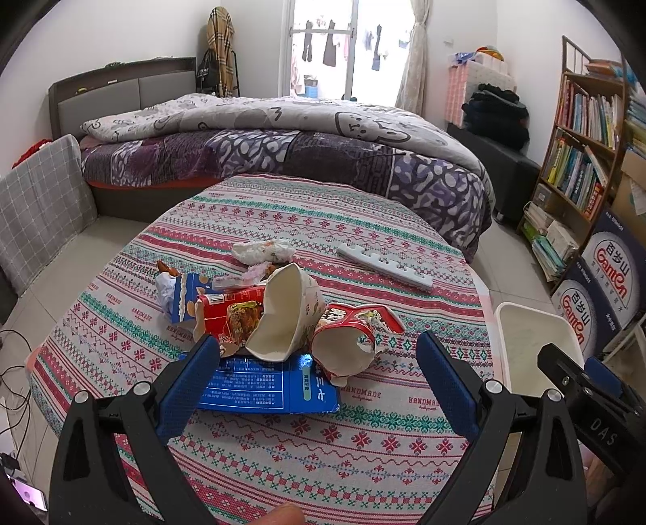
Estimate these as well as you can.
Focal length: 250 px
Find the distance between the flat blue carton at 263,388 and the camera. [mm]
187 mm
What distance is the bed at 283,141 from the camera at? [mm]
596 mm
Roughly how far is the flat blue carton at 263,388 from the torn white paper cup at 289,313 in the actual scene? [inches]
2.7 in
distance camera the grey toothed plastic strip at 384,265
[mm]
347 mm
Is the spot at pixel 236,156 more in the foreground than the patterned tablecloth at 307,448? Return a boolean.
false
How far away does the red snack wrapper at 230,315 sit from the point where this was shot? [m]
0.192 m
